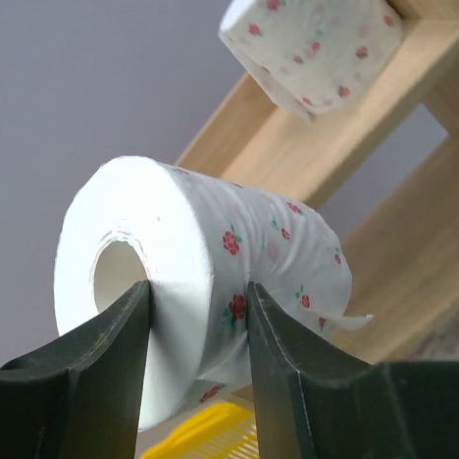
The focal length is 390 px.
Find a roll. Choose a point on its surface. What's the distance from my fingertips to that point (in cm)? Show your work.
Where the fingertips would meet: pixel (199, 288), depth ≈ 14.9 cm
Roll: pixel (197, 234), depth ≈ 12.8 cm
Forward = object depth - fingertip depth = 12.8 - 14.9 = -2.1 cm
Right of the fingertips ≈ 0.0 cm
Down from the fingertips ≈ -2.0 cm
Distance = √(forward² + right² + down²) = √((-2.1)² + 0.0² + (-2.0)²) = 2.9 cm
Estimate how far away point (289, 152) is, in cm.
36.9
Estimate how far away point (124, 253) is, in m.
0.159
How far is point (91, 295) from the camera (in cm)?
16.6
